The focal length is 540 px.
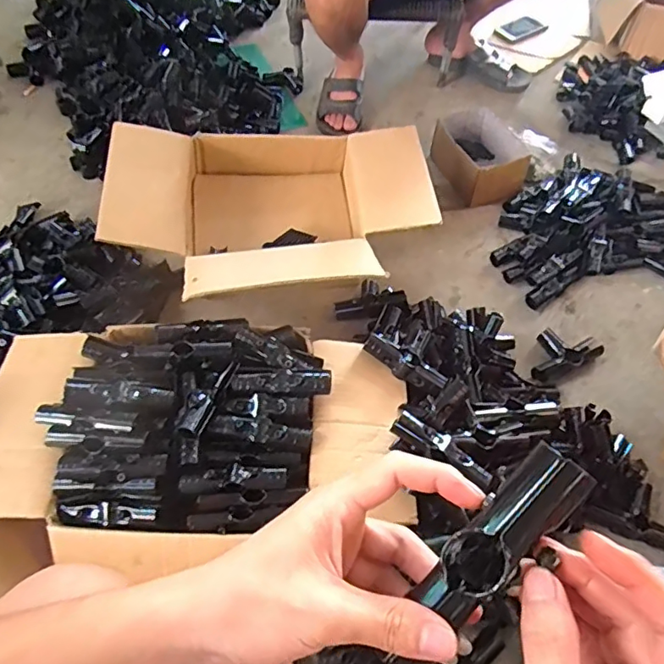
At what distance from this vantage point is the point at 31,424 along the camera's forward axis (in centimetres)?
68.3

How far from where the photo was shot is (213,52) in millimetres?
1378

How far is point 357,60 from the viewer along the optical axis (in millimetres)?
1311

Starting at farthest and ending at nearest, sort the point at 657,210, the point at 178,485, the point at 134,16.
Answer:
the point at 134,16 > the point at 657,210 > the point at 178,485

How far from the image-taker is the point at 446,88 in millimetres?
1425

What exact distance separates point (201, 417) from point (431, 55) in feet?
4.17

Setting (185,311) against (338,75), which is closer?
(185,311)

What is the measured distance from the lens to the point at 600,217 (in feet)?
3.49

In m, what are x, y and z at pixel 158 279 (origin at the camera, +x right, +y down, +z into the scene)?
(-0.310, -0.093, 0.958)

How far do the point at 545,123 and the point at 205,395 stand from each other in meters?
1.19

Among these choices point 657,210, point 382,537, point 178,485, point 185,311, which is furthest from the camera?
point 657,210

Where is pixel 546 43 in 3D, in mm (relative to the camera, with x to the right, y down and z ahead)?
(634, -851, 1580)

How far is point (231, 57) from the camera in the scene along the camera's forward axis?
1401 millimetres

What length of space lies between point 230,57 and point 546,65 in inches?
34.93

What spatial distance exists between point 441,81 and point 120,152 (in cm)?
91.2

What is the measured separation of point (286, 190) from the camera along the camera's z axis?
109.3 centimetres

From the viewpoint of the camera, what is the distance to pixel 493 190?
3.813ft

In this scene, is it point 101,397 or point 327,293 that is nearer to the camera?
point 101,397

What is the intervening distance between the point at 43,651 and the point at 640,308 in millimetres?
1089

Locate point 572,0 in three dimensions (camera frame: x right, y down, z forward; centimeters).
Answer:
(79.7, -109.7, 177.0)

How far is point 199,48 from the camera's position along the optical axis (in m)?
1.37

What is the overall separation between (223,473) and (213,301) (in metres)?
0.42

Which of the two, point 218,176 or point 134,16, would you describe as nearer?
point 218,176
